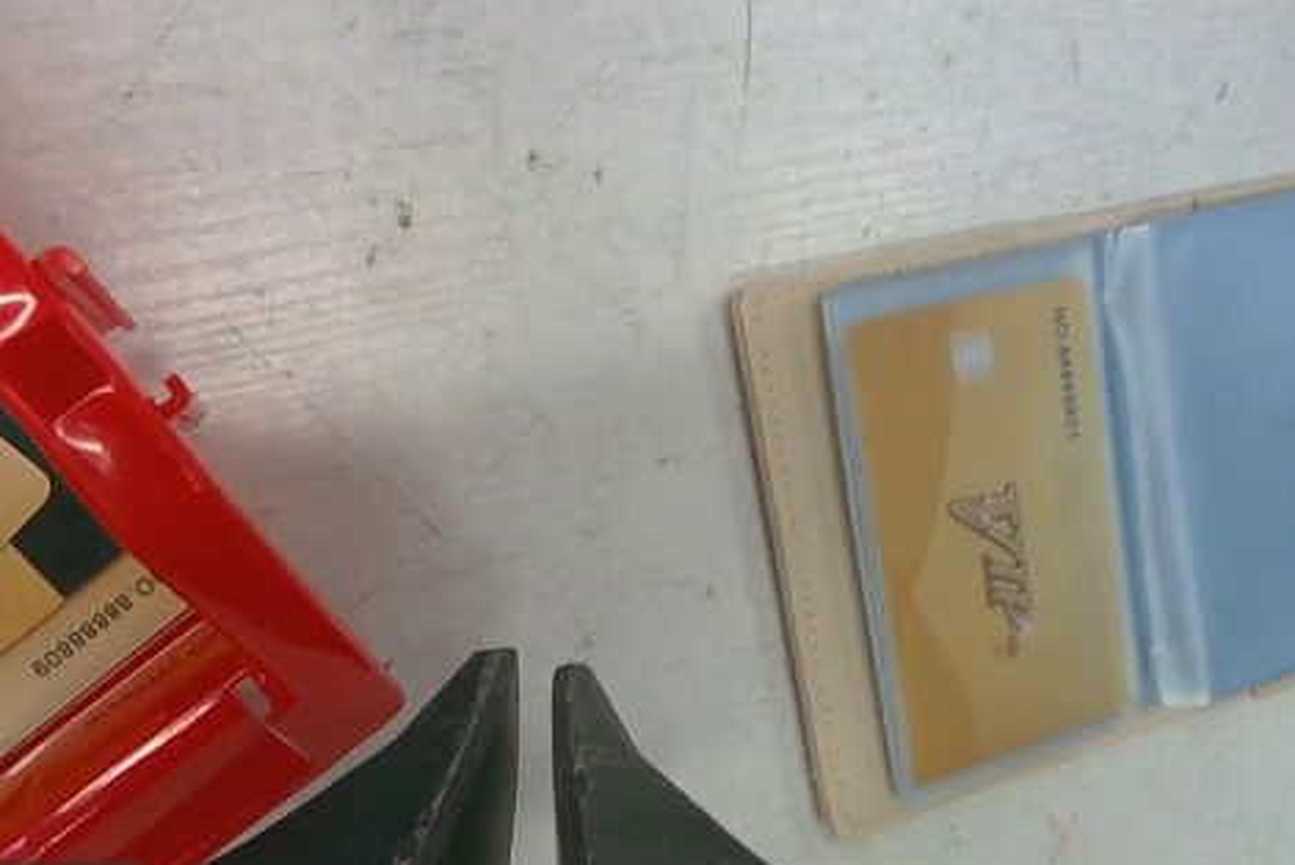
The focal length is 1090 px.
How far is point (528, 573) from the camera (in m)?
0.186
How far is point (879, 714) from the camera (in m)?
0.201
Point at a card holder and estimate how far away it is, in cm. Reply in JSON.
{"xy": [1122, 438], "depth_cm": 20.8}
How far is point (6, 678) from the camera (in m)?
0.162
